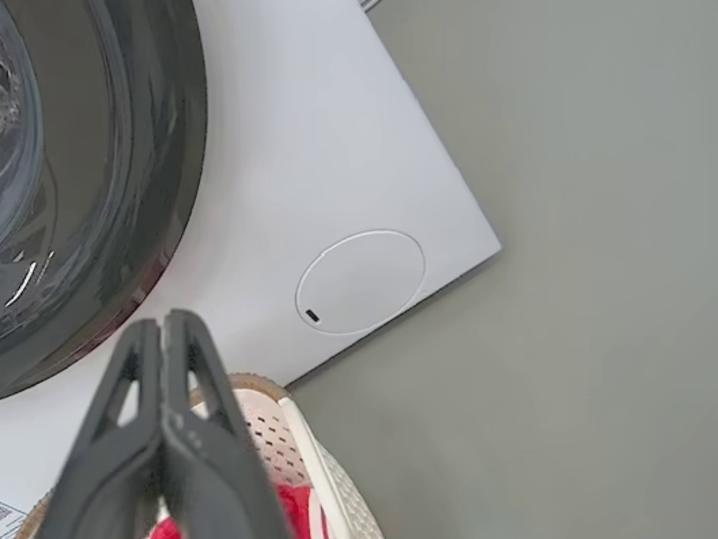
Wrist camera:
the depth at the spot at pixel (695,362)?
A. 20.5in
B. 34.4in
A
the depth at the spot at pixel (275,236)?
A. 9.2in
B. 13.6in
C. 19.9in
C
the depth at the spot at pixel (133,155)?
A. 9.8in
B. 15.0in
B
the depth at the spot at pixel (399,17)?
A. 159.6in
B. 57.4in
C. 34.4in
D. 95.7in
C
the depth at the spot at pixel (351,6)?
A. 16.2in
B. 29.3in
A
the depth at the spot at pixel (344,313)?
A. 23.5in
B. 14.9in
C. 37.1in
A
